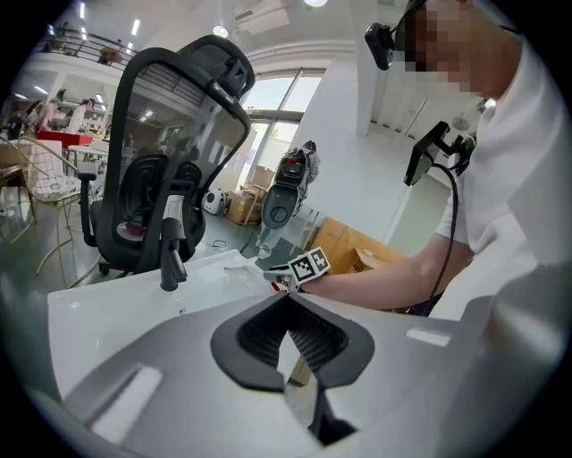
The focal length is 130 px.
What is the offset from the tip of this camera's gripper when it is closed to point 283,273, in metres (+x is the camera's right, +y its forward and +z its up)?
(-0.012, 0.266, -0.081)

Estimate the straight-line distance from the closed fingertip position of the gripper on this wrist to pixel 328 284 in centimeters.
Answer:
23.1

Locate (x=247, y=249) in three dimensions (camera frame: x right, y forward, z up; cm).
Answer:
(-46.9, 161.6, -27.6)

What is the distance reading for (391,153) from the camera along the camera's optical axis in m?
1.816

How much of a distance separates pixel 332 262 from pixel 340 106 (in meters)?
3.073

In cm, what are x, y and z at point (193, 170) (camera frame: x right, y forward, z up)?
(-36.3, 45.1, 22.4)

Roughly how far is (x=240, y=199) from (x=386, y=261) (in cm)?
268.8

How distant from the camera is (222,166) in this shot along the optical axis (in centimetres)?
55.1

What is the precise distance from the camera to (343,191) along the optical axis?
2.189 metres

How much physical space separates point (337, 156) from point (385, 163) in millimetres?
860

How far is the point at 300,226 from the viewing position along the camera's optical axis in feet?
7.858

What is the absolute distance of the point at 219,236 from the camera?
1.616m

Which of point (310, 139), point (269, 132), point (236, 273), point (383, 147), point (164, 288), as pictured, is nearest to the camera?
point (164, 288)

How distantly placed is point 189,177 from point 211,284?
41.7 cm

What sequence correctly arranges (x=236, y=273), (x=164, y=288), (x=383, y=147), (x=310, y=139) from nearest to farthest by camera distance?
(x=164, y=288) < (x=236, y=273) < (x=383, y=147) < (x=310, y=139)

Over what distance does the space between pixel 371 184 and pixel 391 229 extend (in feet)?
2.731

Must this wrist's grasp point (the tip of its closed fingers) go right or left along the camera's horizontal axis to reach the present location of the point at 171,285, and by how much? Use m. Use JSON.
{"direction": "left", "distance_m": 0.285}

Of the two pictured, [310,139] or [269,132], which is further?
[269,132]

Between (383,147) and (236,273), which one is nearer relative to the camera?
(236,273)

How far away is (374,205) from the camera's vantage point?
2.006 metres

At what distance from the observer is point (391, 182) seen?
1.867 metres

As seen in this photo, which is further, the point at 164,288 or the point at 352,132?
the point at 352,132

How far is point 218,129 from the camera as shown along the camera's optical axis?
405 mm

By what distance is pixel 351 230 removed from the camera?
2139 millimetres

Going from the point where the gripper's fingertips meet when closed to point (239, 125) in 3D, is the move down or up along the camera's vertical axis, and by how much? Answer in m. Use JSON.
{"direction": "up", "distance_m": 0.466}

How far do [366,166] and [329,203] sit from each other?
932 mm

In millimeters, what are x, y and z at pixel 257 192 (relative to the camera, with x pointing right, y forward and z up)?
(-497, 2387, 621)
